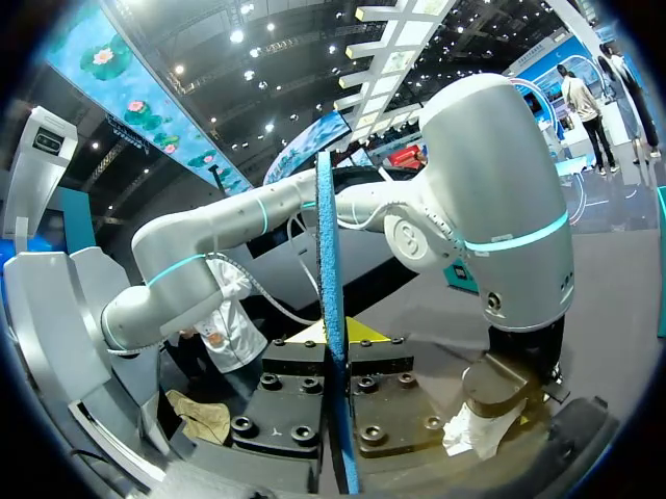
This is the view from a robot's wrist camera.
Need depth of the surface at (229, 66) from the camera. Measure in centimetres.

I'd say 345.7 centimetres.

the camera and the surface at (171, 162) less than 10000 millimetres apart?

yes

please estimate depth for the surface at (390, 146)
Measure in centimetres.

Maybe 713.6 centimetres.

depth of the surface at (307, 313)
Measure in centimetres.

Roughly 262.3 centimetres from the viewpoint.

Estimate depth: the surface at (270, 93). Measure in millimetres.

Approximately 4796 millimetres.

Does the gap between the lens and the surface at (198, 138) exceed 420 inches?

no

